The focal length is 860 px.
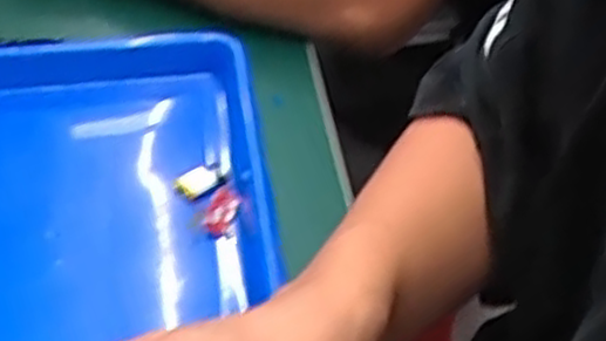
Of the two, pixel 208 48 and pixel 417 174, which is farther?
pixel 208 48

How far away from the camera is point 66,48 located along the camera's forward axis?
1.942 ft

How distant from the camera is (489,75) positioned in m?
0.414

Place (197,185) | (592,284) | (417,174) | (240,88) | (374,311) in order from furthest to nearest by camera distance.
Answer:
(240,88) → (197,185) → (417,174) → (592,284) → (374,311)

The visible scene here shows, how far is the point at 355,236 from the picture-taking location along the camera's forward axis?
362mm

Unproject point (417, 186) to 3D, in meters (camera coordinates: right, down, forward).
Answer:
(0.055, 0.008, 0.412)

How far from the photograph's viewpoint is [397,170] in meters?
0.436

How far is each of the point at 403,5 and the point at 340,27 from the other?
4.7 cm

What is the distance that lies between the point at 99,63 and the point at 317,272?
12.54 inches

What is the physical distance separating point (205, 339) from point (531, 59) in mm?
197

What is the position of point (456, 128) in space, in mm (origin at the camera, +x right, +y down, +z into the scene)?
(79, -22, 442)

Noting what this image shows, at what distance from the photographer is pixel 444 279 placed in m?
0.389

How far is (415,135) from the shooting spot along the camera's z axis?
461mm

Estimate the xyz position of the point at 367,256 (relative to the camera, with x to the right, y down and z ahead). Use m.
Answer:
(0.026, 0.034, 0.343)

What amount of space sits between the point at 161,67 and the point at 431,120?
0.748ft

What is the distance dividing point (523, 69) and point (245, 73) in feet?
0.771

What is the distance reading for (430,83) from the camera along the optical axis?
0.472 meters

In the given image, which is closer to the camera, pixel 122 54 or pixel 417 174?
pixel 417 174

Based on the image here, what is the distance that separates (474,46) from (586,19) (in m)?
0.110

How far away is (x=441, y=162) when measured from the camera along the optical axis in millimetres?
426

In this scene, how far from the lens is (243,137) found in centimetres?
55.0

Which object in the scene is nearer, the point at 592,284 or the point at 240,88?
the point at 592,284

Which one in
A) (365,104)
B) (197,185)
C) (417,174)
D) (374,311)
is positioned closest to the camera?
(374,311)
